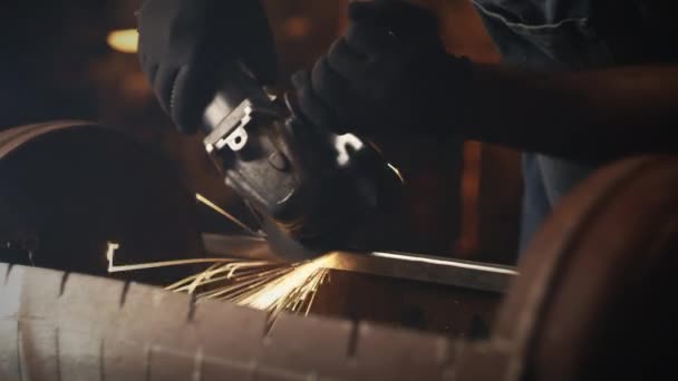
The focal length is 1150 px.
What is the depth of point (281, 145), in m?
1.154
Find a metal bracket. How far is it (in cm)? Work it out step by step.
Position in the image: (231, 129)
Opposite edges: (210, 153), (253, 105)
Size in the image = √((253 − 210)² + (153 − 105)²) = 64 px
True size ≈ 6.7 cm
Distance from the camera = focal length × true size / size in the image = 1150 × 6.7 / 64 = 120.4 cm
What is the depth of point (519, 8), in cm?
126.0
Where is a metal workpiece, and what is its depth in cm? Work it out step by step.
Position in the image: (379, 263)
Opposite edges: (203, 243), (513, 279)
Size in the image = √((513 − 203)² + (279 − 243)²) = 312 px
True size ≈ 35.7 cm
Distance from the camera = focal length × true size / size in the image = 1150 × 35.7 / 312 = 131.6 cm
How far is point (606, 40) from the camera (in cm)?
117.5
